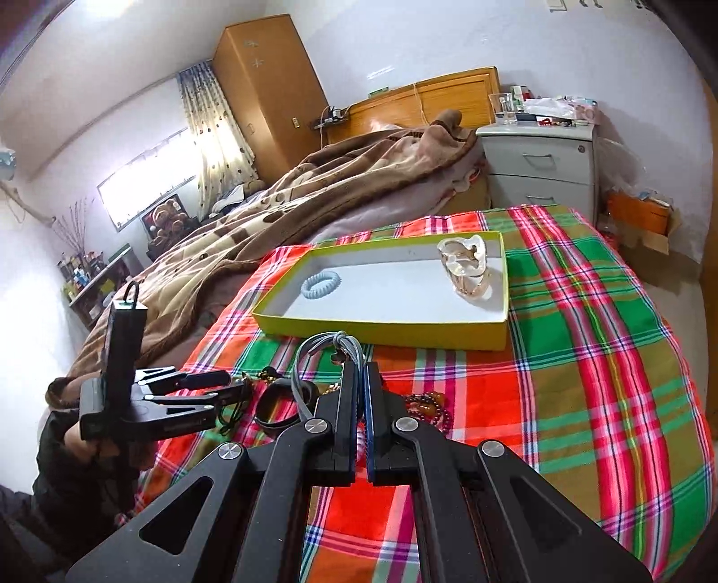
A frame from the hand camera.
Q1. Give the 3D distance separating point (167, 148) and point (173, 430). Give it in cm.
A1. 281.3

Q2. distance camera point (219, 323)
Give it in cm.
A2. 39.8

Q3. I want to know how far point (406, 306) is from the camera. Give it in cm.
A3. 28.4

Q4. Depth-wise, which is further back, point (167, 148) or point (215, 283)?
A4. point (167, 148)

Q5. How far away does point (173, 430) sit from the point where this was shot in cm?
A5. 15.7

